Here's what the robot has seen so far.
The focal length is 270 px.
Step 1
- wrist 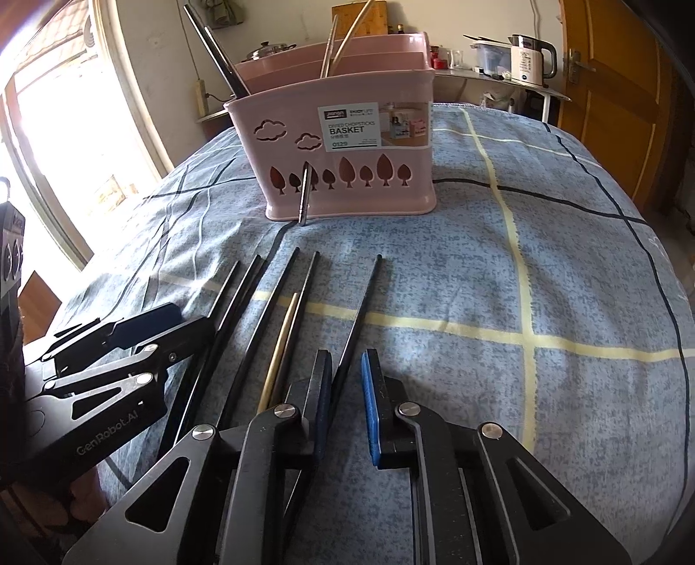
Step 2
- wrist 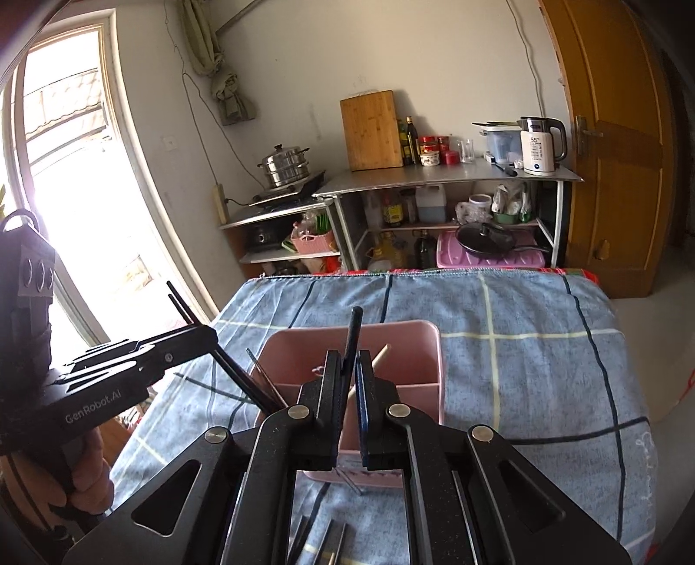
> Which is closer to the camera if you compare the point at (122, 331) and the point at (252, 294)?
The point at (252, 294).
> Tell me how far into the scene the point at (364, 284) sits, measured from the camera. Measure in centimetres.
50.3cm.
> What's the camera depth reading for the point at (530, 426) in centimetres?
20.8cm.
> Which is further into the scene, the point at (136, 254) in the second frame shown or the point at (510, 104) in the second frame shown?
The point at (136, 254) in the second frame shown.
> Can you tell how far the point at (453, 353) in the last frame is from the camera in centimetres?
32.7cm.
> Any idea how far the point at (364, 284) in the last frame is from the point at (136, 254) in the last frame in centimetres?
410.5cm.
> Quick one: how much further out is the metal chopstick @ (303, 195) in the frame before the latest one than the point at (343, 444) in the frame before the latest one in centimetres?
9.0cm.
